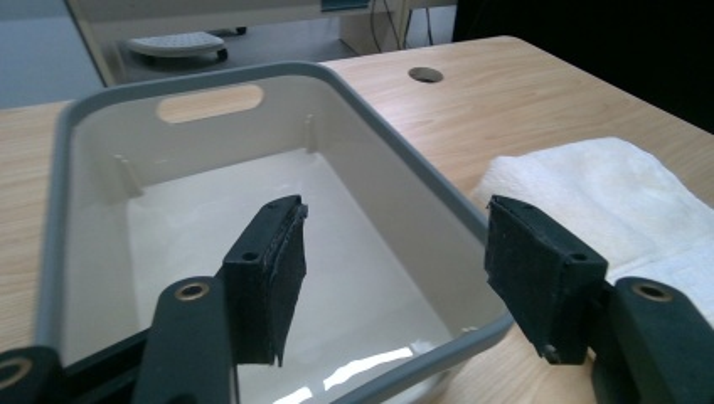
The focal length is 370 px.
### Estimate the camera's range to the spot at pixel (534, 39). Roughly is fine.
49 inches.

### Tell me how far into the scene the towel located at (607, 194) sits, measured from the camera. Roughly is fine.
11 inches.

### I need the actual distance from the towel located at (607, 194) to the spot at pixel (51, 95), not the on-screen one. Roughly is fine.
58 inches.

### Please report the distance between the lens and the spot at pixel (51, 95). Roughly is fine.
45 inches.

